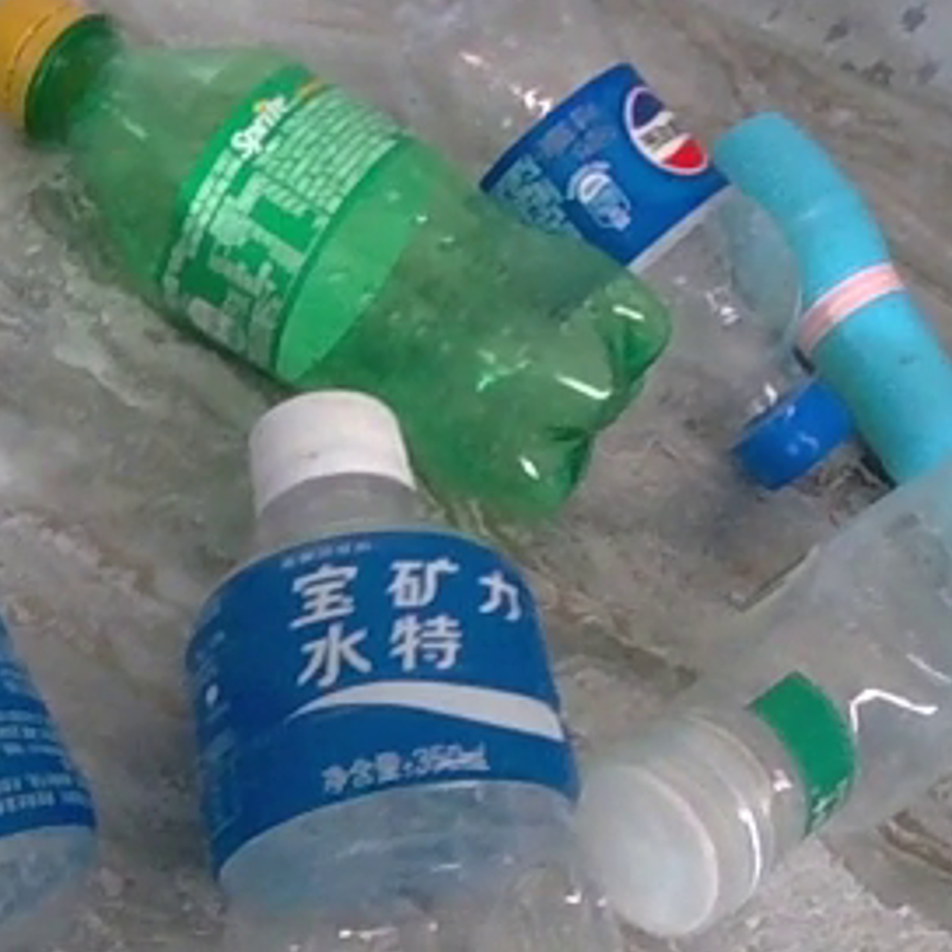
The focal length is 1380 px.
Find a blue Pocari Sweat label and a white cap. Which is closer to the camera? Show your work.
Blue Pocari Sweat label: pixel (372, 659), depth ≈ 21.4 cm
White cap: pixel (327, 432), depth ≈ 25.4 cm
Depths: 21.4 < 25.4
Answer: blue Pocari Sweat label
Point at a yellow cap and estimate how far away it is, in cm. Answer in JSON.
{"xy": [29, 19], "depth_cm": 29.0}
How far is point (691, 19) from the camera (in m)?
0.514
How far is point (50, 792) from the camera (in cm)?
18.5
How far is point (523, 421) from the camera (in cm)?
28.6
